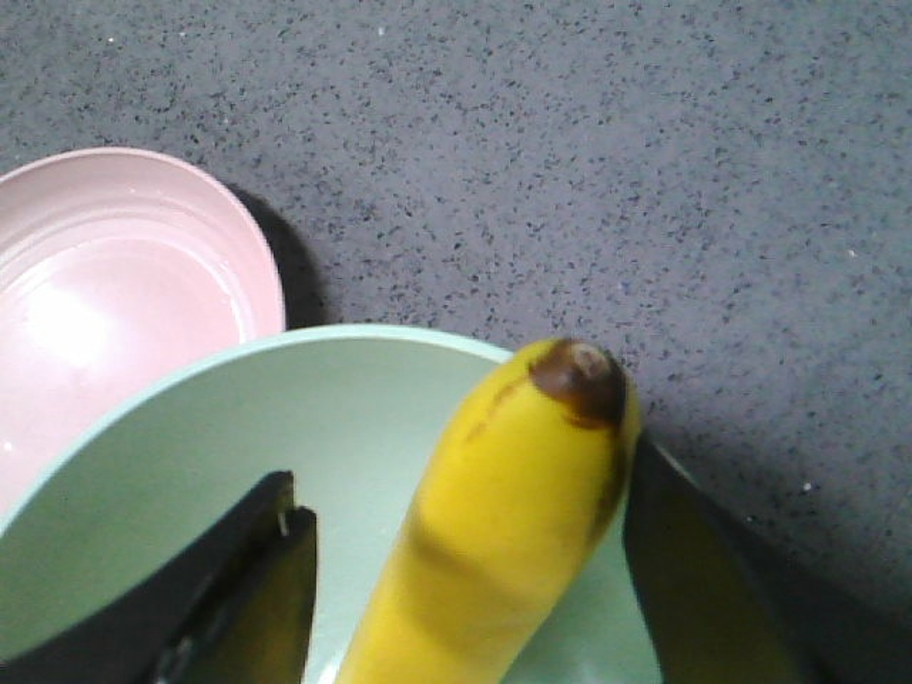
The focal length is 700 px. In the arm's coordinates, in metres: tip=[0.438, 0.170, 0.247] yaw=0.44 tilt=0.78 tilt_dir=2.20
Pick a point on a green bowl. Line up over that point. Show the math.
Green bowl: at (337, 405)
Going straight down, the gripper lands at: (471, 519)
Error right in the picture ≈ -0.047 m
Error up in the picture ≈ 0.040 m
Picture right, in the arm's axes = (cos(yaw), sin(yaw)) = (cos(0.44), sin(0.44)) = (0.905, 0.426)
Picture up, in the arm's axes = (-sin(yaw), cos(yaw)) = (-0.426, 0.905)
Move = error right × picture right + error up × picture up = -0.047 × (0.905, 0.426) + 0.040 × (-0.426, 0.905) = (-0.060, 0.016) m
New position = tip + move = (0.438, 0.170) + (-0.060, 0.016) = (0.378, 0.186) m
Length of the move = √((-0.060)² + 0.016²) = 0.062 m
Lined up already (within 0.02 m)? 0.062 ≥ 0.02, so no
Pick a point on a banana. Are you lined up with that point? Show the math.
Banana: at (523, 480)
Going straight down, the gripper lands at: (471, 519)
Error right in the picture ≈ 0.009 m
Error up in the picture ≈ 0.005 m
Picture right, in the arm's axes = (cos(yaw), sin(yaw)) = (cos(0.44), sin(0.44)) = (0.905, 0.426)
Picture up, in the arm's axes = (-sin(yaw), cos(yaw)) = (-0.426, 0.905)
Move = error right × picture right + error up × picture up = 0.009 × (0.905, 0.426) + 0.005 × (-0.426, 0.905) = (0.006, 0.008) m
New position = tip + move = (0.438, 0.170) + (0.006, 0.008) = (0.444, 0.178) m
Length of the move = √(0.006² + 0.008²) = 0.010 m
Lined up (within 0.02 m)? 0.010 < 0.02, so yes
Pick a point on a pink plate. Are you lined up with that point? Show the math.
Pink plate: at (137, 267)
Going straight down, the gripper lands at: (471, 519)
Error right in the picture ≈ -0.161 m
Error up in the picture ≈ 0.125 m
Picture right, in the arm's axes = (cos(yaw), sin(yaw)) = (cos(0.44), sin(0.44)) = (0.905, 0.426)
Picture up, in the arm's axes = (-sin(yaw), cos(yaw)) = (-0.426, 0.905)
Move = error right × picture right + error up × picture up = -0.161 × (0.905, 0.426) + 0.125 × (-0.426, 0.905) = (-0.199, 0.045) m
New position = tip + move = (0.438, 0.170) + (-0.199, 0.045) = (0.239, 0.215) m
Length of the move = √((-0.199)² + 0.045²) = 0.204 m
Lined up (within 0.02 m)? 0.204 ≥ 0.02, so no
